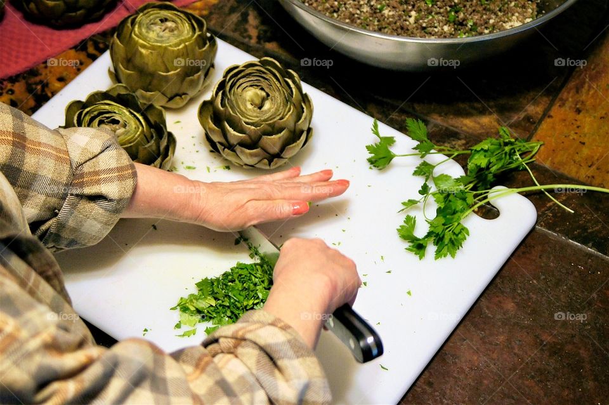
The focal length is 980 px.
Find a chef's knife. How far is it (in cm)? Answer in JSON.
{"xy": [339, 318], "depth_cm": 101.1}
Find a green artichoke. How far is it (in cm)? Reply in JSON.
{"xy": [257, 115], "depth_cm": 120.1}
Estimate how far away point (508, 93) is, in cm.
136.7
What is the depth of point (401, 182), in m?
1.236
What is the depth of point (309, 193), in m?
1.180
